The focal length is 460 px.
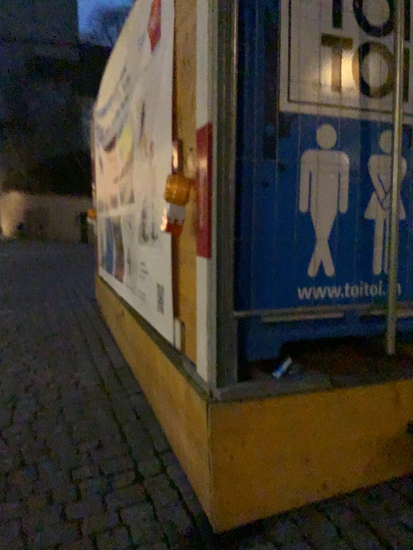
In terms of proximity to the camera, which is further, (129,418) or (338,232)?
(129,418)

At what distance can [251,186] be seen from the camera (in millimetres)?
1833

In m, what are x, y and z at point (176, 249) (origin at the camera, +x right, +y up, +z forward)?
(-0.14, 0.10, 2.24)

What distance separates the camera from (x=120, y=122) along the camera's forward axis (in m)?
3.79

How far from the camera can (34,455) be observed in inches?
92.8

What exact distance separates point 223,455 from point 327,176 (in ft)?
3.96

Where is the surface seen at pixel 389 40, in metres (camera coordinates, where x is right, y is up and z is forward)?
(0.76, 0.94, 1.89)

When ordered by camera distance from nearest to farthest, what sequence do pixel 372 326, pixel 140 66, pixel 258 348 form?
pixel 258 348 < pixel 372 326 < pixel 140 66

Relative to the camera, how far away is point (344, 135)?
6.43ft

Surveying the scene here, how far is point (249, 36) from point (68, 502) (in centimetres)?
206

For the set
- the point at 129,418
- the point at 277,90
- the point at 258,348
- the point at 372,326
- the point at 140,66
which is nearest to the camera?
the point at 277,90

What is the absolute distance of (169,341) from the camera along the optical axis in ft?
7.52

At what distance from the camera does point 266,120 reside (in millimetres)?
1807

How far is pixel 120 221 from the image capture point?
12.7 ft

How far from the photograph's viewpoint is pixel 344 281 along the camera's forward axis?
203 centimetres

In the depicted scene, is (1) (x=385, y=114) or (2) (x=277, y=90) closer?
(2) (x=277, y=90)

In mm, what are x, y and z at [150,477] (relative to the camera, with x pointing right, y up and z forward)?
(-254, -962, 2121)

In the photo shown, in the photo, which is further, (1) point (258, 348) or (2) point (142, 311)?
(2) point (142, 311)

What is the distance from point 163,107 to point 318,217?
3.40 ft

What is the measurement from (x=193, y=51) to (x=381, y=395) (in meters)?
1.69

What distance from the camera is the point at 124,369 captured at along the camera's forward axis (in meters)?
3.52

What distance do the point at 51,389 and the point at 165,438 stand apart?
1.15 metres

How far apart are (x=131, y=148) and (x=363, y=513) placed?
2623 millimetres
